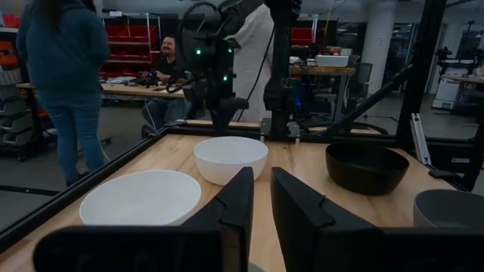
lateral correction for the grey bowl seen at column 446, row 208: right
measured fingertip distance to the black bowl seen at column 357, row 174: 41.2 centimeters
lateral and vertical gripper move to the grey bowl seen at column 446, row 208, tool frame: right: 30.1 centimeters, down: 17.2 centimeters
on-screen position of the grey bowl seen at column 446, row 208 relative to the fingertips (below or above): below
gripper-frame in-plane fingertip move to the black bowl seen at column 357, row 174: right: 20.4 centimeters, down: 16.7 centimeters
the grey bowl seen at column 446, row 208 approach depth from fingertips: 21.8 centimeters
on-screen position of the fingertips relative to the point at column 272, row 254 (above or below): above
